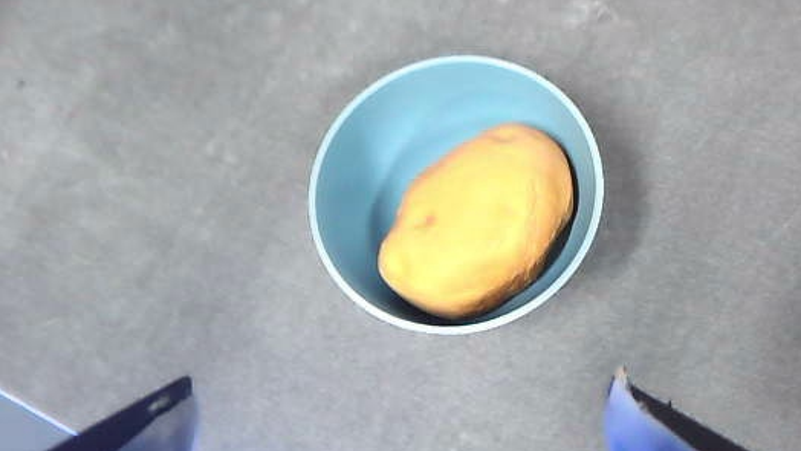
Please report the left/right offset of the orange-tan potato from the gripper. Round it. 3 cm to the right
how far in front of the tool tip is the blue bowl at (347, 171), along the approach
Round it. 19 cm
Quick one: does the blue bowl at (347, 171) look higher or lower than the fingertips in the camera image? higher
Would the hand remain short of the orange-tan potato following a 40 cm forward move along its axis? no
